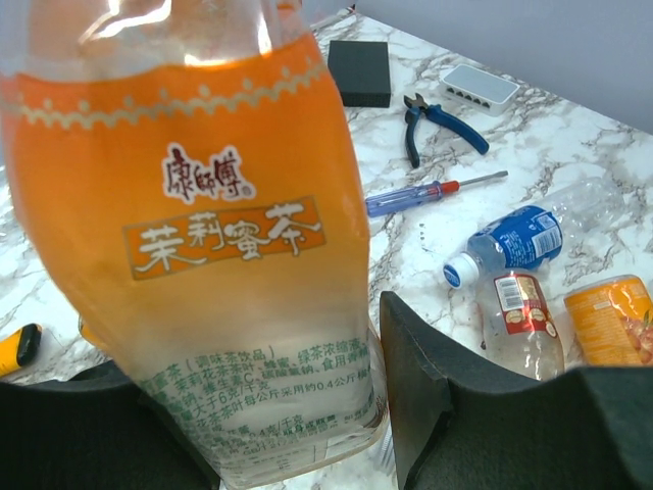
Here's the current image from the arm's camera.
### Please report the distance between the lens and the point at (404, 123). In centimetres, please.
By my estimate, the point at (404, 123) is 58.5 centimeters from the camera.

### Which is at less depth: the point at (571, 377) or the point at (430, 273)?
Comparing the point at (571, 377) and the point at (430, 273), the smaller distance from the camera belongs to the point at (571, 377).

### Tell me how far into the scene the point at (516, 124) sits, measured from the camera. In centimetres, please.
The point at (516, 124) sits 58.5 centimeters from the camera.

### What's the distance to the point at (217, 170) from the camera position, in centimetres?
The z-distance from the camera to the point at (217, 170) is 6.3 centimeters.

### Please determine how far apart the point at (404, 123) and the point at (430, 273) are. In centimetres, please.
The Euclidean distance from the point at (404, 123) to the point at (430, 273) measures 26.3 centimeters.

